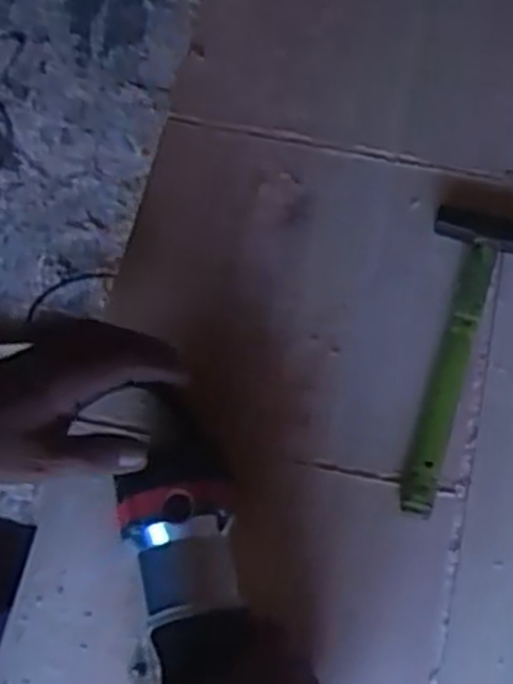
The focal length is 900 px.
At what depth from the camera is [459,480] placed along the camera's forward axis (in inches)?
24.48

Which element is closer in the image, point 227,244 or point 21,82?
point 227,244

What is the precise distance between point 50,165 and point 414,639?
1200mm

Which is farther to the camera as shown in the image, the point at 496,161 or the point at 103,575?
the point at 496,161

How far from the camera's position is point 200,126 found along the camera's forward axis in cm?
73.2

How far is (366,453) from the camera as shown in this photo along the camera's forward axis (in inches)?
24.91

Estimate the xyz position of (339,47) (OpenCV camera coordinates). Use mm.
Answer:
(72, -253, 774)

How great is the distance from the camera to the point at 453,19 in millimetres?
785

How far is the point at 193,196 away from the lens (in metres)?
0.70

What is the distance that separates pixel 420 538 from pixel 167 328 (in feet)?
0.77

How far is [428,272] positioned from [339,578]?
0.781ft

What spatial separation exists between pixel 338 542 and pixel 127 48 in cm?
126.1

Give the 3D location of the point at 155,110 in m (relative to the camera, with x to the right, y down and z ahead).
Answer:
(-0.174, -0.404, 1.600)

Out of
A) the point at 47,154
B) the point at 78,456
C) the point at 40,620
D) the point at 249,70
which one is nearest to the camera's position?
the point at 78,456

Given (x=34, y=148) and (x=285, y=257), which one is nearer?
(x=285, y=257)

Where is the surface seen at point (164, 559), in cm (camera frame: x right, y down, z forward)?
(-5.5, 13.2, 54.9)

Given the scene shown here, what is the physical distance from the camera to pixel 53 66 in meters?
1.64

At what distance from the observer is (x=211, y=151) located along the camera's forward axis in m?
0.72

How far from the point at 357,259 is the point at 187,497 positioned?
0.789ft

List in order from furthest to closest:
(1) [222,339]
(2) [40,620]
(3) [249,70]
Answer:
(3) [249,70] > (1) [222,339] > (2) [40,620]

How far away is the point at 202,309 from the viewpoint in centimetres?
67.3

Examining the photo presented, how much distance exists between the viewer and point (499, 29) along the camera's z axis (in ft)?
2.55

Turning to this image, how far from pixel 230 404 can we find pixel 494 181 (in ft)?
0.91
